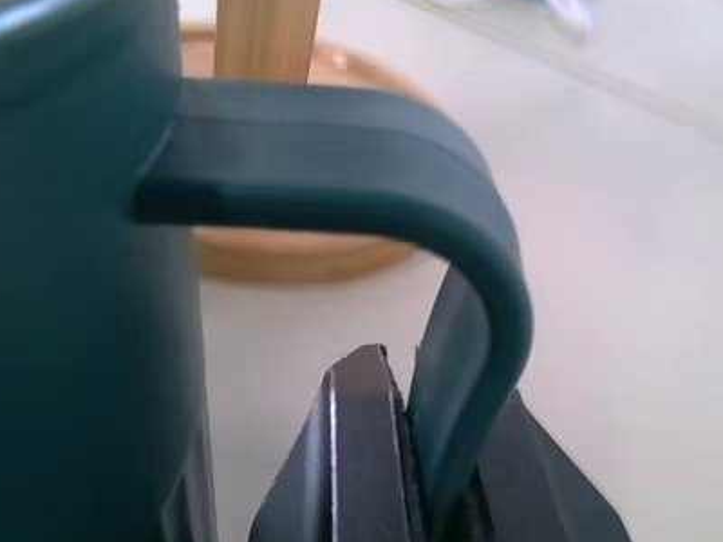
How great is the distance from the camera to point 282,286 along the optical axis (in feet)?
0.662

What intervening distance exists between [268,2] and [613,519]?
6.99 inches

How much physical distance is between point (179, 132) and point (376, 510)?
0.035m

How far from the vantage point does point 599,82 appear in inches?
13.98

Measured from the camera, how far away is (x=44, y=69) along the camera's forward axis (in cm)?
4.3

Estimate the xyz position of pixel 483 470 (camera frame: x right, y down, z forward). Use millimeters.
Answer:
(11, 18, 63)

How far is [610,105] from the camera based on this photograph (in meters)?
0.340

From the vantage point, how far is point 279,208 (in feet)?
0.170

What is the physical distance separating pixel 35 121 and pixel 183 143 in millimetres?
12

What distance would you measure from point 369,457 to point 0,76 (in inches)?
1.74

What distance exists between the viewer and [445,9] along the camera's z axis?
0.373 meters

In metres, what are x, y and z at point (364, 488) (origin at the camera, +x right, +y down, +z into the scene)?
(0.000, 0.020, 0.063)

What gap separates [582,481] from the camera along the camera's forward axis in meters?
0.064

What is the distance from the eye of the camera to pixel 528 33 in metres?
0.376

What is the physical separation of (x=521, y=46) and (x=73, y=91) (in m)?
0.348

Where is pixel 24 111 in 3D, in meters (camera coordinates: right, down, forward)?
(-0.020, -0.010, 0.043)

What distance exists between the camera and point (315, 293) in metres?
0.203
